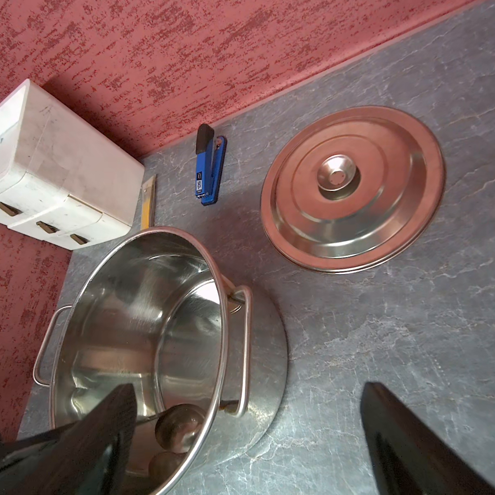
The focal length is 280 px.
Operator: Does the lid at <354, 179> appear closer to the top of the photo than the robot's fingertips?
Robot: Yes.
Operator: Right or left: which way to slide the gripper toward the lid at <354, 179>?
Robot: That's right.
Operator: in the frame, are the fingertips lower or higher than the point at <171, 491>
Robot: The fingertips are higher in the frame.
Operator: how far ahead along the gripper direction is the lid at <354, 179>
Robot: About 32.5 cm along the axis.
